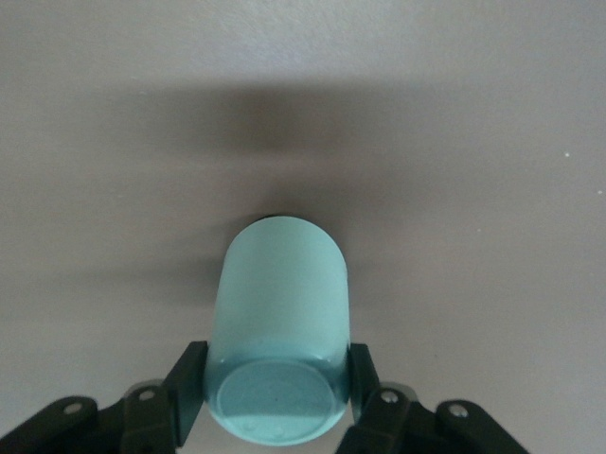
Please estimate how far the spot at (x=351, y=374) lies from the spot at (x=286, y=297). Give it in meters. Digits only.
0.038

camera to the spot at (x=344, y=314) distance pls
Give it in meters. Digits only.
0.157

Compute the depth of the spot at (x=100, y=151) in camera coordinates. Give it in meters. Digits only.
0.185

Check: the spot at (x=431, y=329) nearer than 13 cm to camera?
no

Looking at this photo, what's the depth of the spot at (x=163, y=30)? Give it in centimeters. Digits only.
16.4

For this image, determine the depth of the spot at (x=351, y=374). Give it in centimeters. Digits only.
13.7

